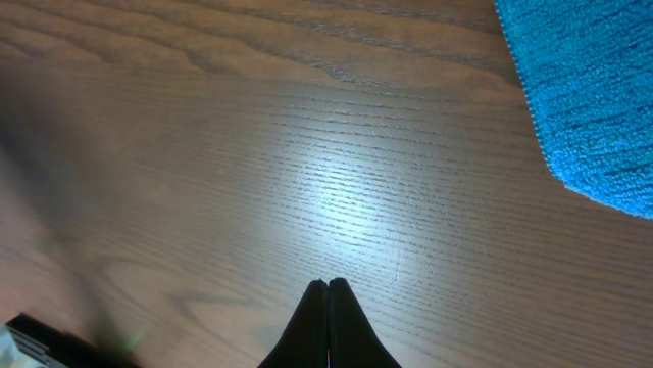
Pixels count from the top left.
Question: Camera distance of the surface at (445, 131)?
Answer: ~6.4 in

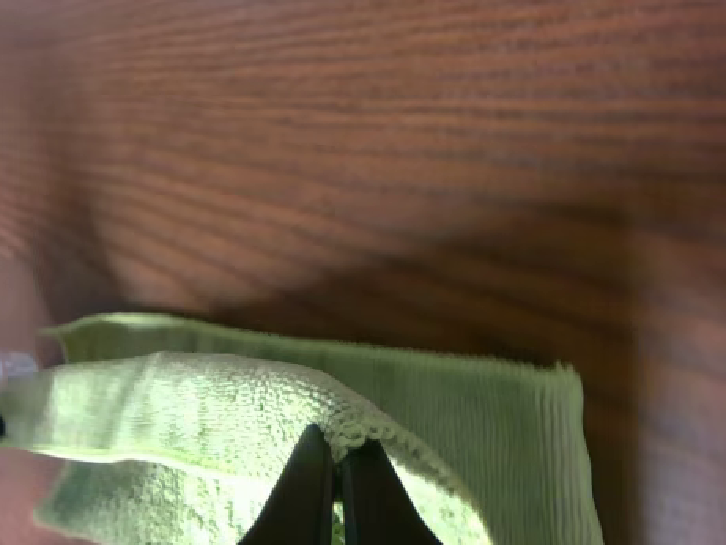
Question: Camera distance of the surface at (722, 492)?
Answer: ~5.2 in

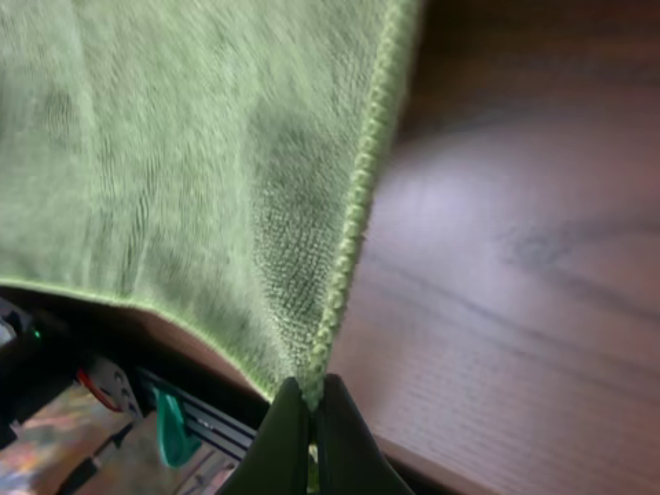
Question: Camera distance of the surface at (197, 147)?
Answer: ~7.4 in

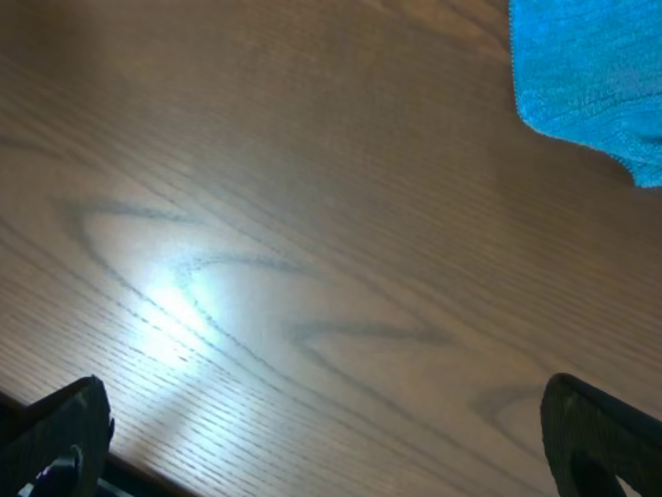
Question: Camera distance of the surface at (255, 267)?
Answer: ~12.6 in

